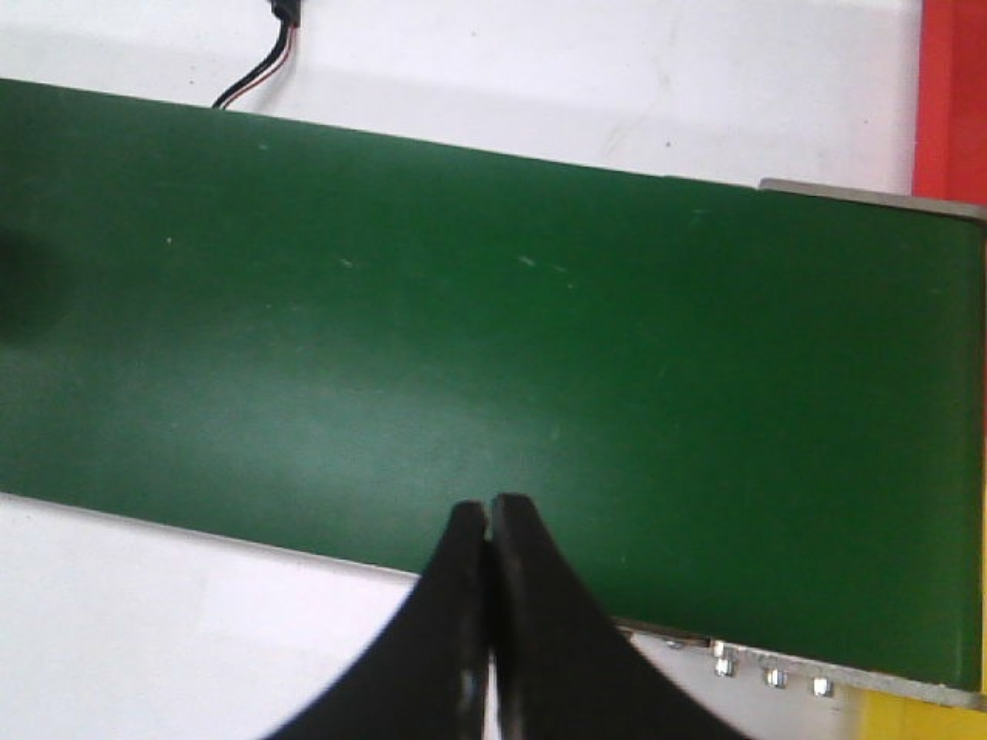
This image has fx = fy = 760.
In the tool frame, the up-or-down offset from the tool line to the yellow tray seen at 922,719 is 148 mm down.
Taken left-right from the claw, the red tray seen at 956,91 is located 209 mm right.
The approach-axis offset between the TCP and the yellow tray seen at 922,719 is 113 mm.
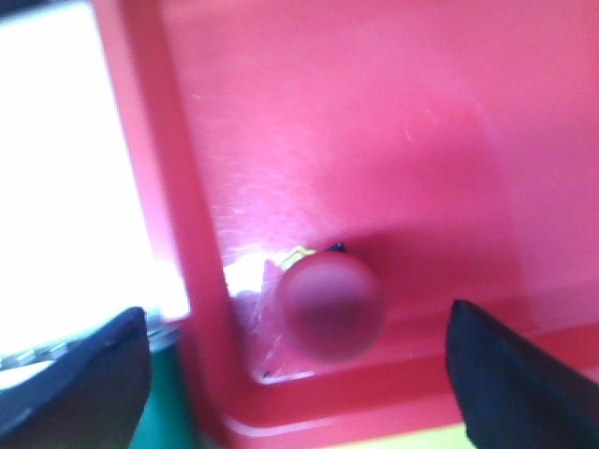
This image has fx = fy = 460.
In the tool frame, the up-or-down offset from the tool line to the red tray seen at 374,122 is 33 mm up.
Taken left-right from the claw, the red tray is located 35 mm right.
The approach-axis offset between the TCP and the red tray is 131 mm.
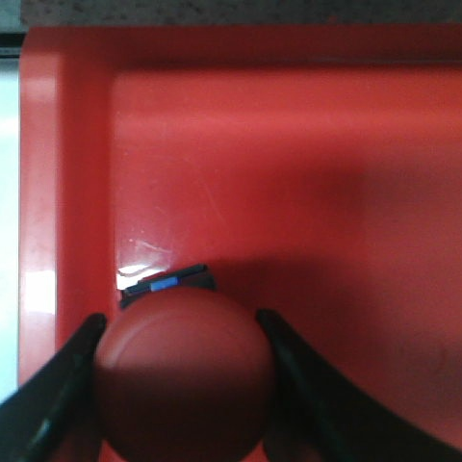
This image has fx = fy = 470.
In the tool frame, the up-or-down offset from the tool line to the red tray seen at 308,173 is 25 mm up.
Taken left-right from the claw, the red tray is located 44 mm right.
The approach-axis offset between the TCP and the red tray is 73 mm.
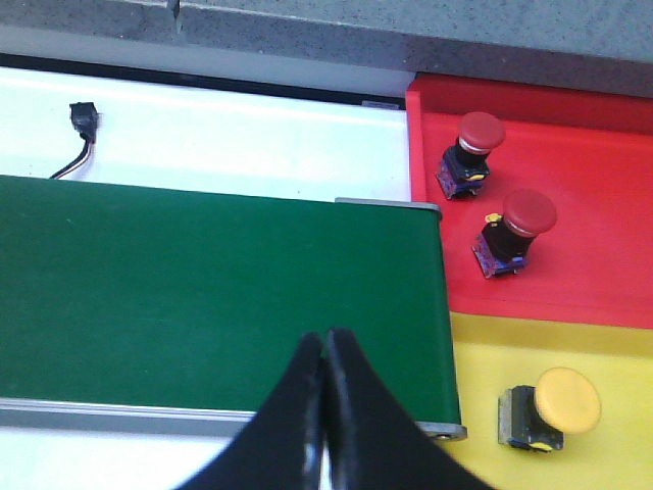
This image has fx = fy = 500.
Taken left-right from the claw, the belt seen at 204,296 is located 78 mm left.
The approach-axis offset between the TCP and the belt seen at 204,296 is 181 mm.
